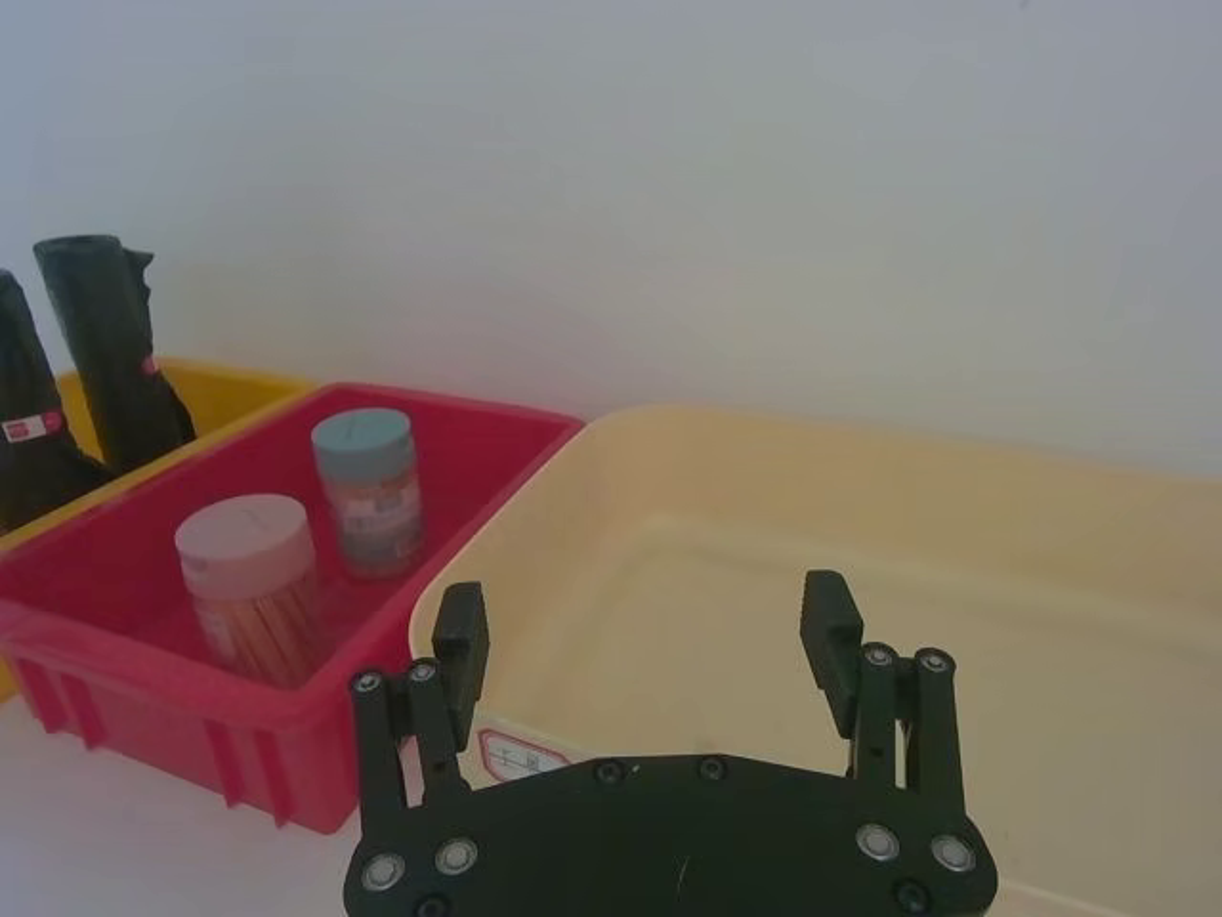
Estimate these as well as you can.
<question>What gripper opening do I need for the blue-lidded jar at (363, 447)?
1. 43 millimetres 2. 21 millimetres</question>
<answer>1</answer>
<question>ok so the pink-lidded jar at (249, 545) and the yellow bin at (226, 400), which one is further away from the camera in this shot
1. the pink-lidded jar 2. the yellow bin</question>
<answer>2</answer>
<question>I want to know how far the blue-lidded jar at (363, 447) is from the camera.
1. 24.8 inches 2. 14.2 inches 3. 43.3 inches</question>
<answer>2</answer>
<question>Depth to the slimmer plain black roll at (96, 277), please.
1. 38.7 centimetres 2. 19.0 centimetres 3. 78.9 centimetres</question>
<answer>1</answer>
